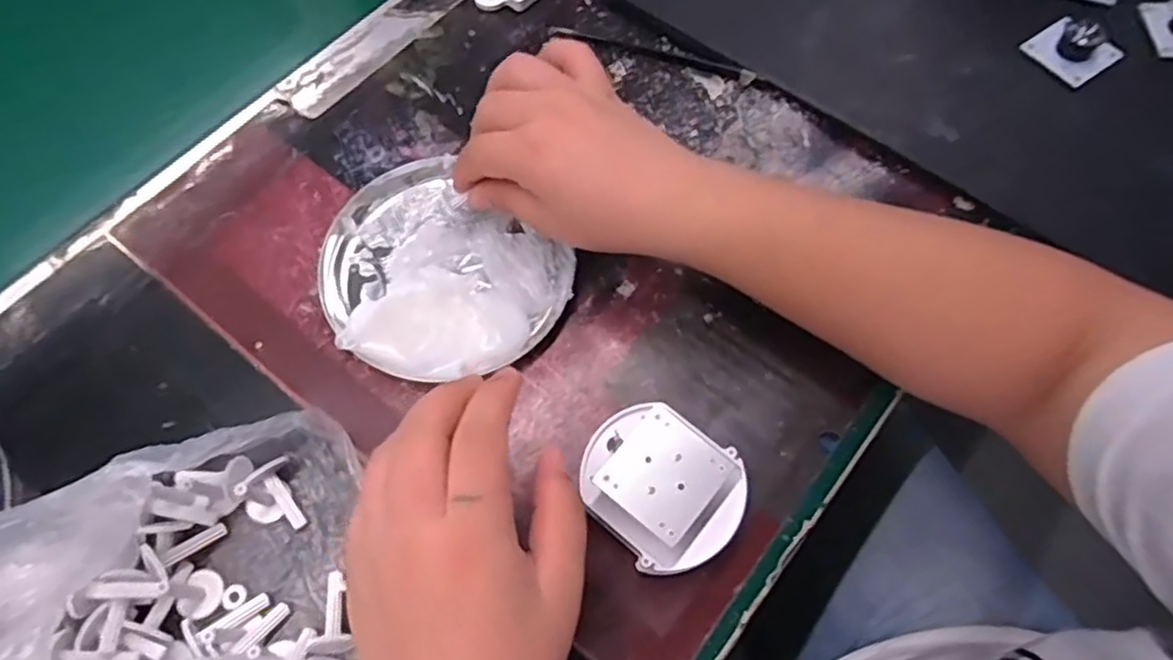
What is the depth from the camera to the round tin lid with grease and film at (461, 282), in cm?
35.5
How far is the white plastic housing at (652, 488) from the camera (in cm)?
30.5
